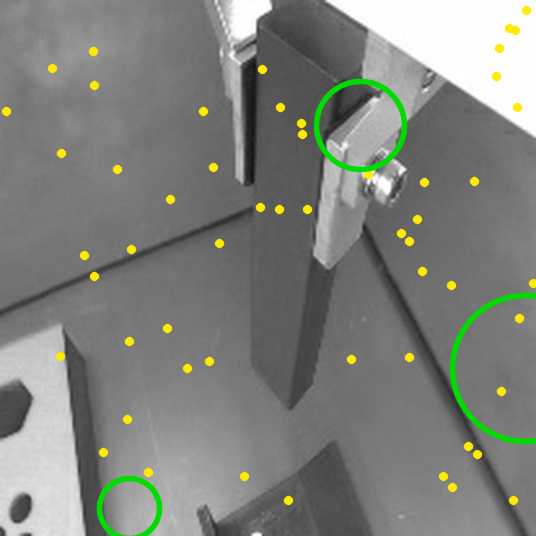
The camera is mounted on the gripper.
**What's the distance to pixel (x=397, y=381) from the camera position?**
About 36.5 cm.

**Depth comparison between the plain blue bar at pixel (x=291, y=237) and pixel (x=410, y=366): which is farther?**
The farther one is pixel (x=410, y=366).

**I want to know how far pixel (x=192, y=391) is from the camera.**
About 35.6 cm from the camera.

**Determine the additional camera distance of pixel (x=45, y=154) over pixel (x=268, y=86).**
The gap is 23.8 cm.

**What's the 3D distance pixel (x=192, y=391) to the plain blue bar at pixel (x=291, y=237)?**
It's about 23.5 cm.

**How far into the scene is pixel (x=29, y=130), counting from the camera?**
Somewhere near 35.7 cm.

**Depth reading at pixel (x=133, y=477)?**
Its depth is about 32.6 cm.

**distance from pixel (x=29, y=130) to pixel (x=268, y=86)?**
Best guess: 31.5 cm.

